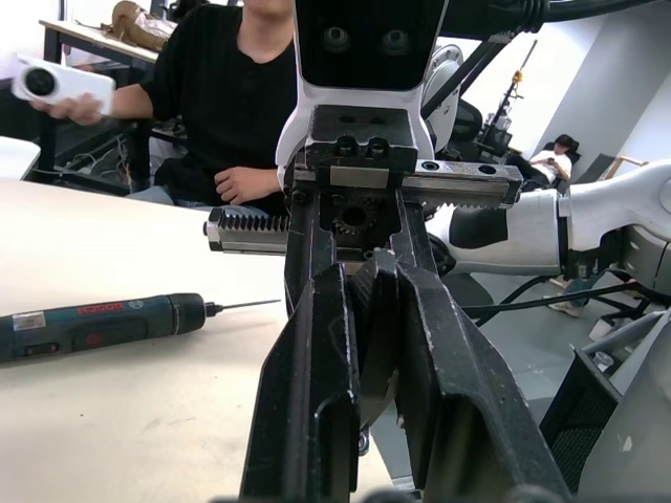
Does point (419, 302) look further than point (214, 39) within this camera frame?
No

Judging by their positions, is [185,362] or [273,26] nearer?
[185,362]

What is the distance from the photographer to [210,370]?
0.362 m

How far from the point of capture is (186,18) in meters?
0.941

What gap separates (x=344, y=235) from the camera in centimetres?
13.9

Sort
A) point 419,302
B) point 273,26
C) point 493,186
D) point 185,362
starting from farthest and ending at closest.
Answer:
point 273,26 → point 185,362 → point 493,186 → point 419,302

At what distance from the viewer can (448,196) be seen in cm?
13.8

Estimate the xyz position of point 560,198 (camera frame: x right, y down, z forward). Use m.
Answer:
(0.156, -0.035, 0.281)

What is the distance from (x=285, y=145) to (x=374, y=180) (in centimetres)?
4.7

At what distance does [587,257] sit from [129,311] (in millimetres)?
354

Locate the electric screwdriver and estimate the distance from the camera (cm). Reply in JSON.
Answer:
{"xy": [94, 325], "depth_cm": 32.9}

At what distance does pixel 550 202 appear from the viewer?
285 millimetres

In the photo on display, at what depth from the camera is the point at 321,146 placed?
0.130 m

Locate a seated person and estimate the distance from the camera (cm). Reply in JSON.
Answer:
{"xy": [210, 84], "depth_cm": 93.5}

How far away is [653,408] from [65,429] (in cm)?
39.5

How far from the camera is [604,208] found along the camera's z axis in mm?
261

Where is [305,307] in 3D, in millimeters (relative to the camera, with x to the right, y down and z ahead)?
(-5, 10, 72)

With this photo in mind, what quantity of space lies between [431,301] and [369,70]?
0.091 metres

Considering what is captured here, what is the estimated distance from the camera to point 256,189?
89.2 centimetres
